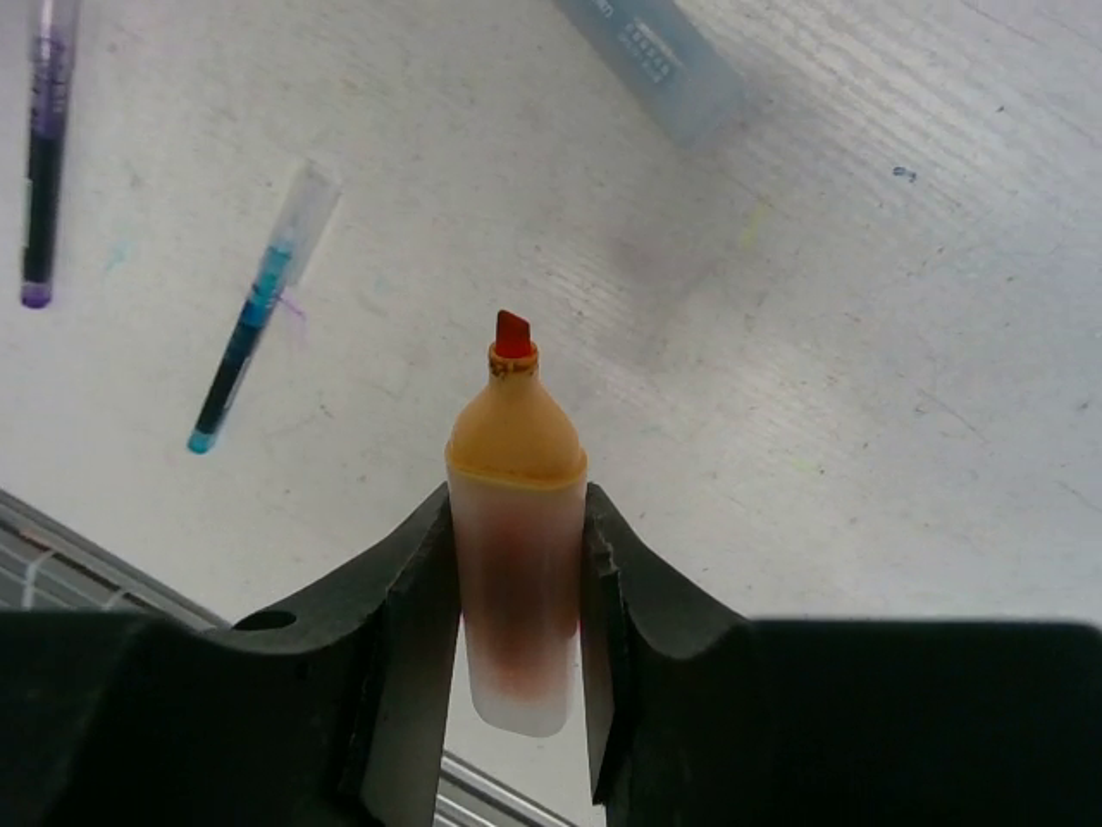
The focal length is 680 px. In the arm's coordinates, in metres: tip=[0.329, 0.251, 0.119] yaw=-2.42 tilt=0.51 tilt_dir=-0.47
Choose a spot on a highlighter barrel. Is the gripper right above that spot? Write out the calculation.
Highlighter barrel: pixel (515, 586)
Going straight down, the gripper lands at: (522, 499)
Gap right in the picture ≈ 0.005 m
Gap up in the picture ≈ -0.005 m
Picture right, in the arm's axes = (cos(yaw), sin(yaw)) = (cos(-2.42), sin(-2.42)) = (-0.751, -0.661)
Picture up, in the arm's axes = (-sin(yaw), cos(yaw)) = (0.661, -0.751)
Move = gap right × picture right + gap up × picture up = 0.005 × (-0.751, -0.661) + (-0.005) × (0.661, -0.751) = (-0.007, 0.000) m
New position = tip + move = (0.329, 0.251) + (-0.007, 0.000) = (0.322, 0.251) m
Length of the move = √((-0.007)² + 0.000²) = 0.007 m
Lined up (within 0.02 m)? 0.007 < 0.02, so yes
